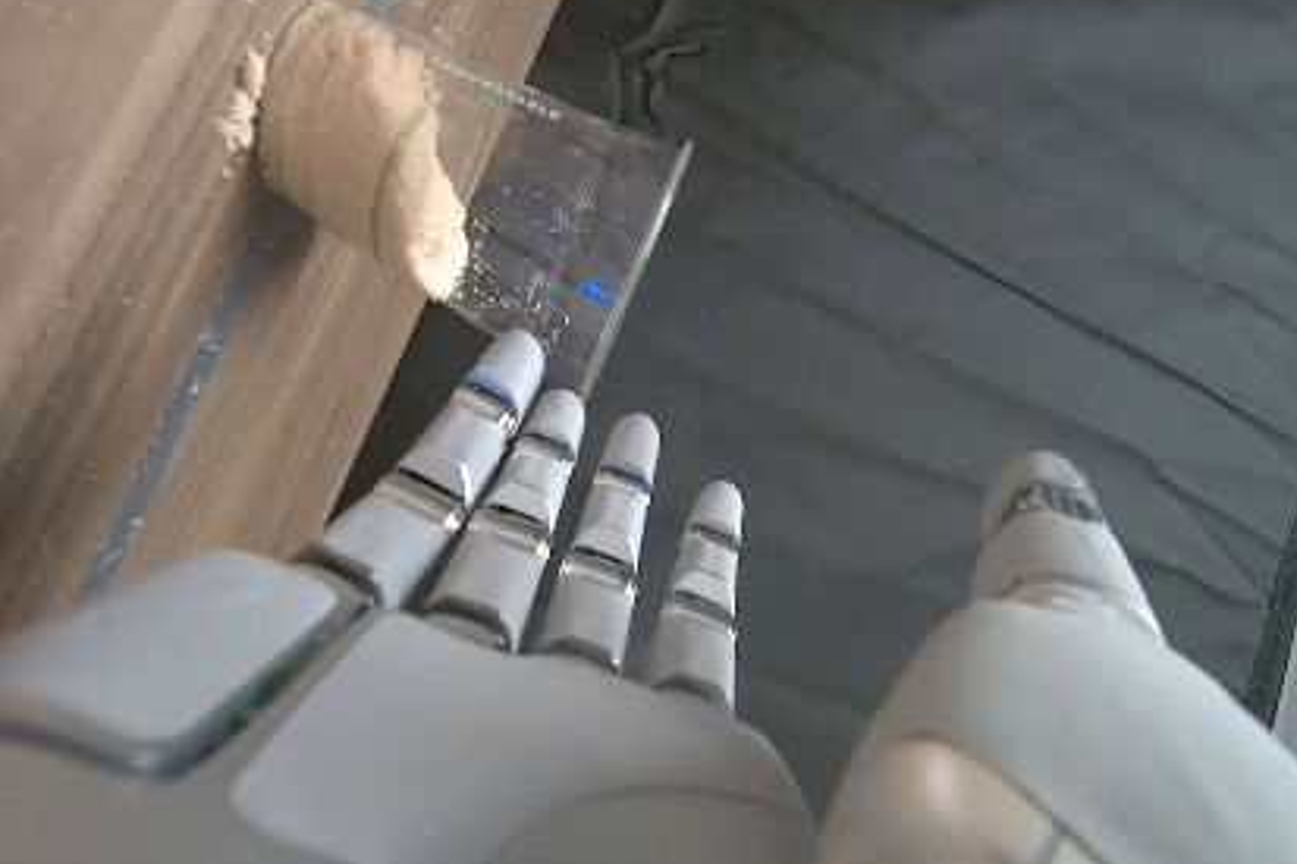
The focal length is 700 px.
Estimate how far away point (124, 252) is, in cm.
18.1
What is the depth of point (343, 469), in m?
0.477
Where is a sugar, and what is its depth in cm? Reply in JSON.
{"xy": [372, 155], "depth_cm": 21.3}
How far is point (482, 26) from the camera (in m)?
0.393
